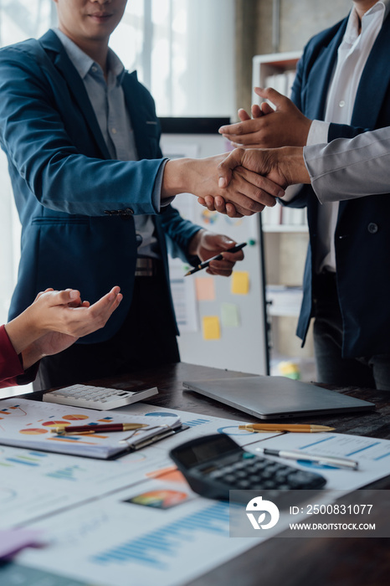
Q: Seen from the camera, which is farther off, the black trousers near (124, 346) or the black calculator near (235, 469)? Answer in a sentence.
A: My answer is the black trousers.
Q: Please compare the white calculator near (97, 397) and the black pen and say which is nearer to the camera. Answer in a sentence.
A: That's the white calculator.
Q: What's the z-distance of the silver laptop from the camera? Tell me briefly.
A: Maybe 1.46 m.
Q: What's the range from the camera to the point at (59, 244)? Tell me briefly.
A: Maybe 1.82 m.
